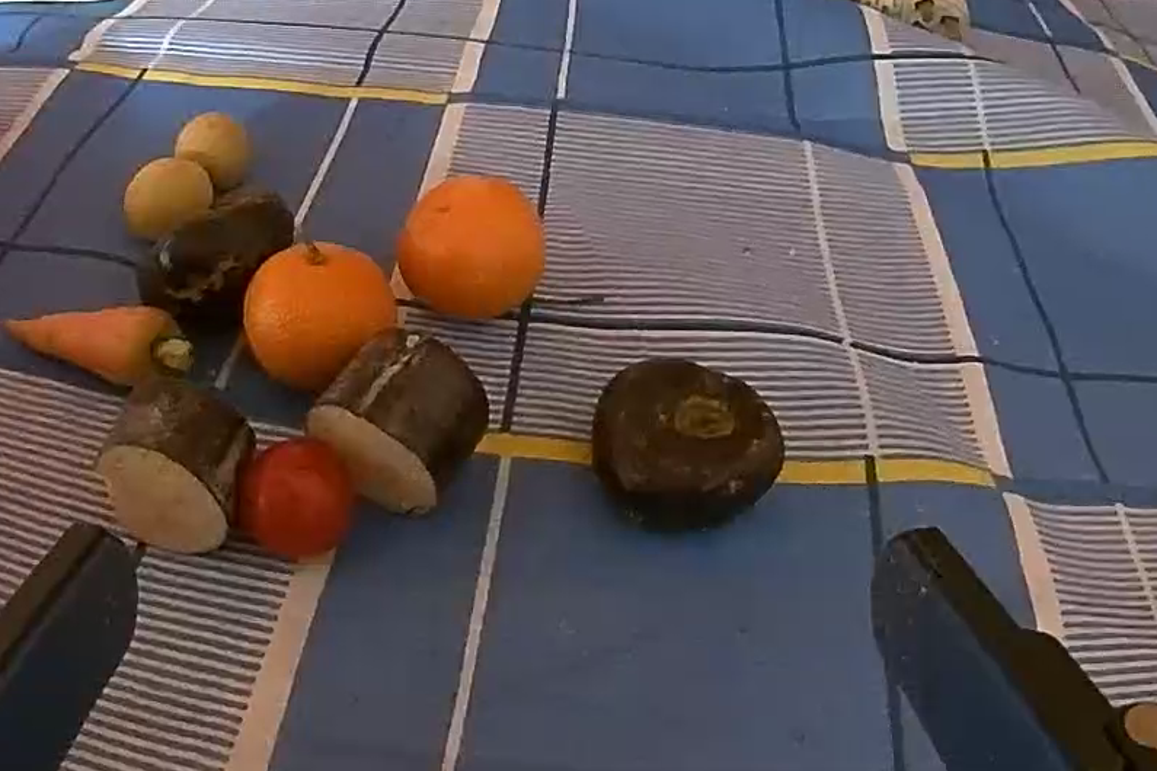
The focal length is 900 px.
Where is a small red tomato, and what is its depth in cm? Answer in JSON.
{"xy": [290, 488], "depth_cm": 18.2}
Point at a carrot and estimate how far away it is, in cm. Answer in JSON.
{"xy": [121, 344], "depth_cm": 21.7}
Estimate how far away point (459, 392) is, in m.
0.195
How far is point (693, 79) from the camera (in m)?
0.355
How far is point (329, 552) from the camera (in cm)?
19.2
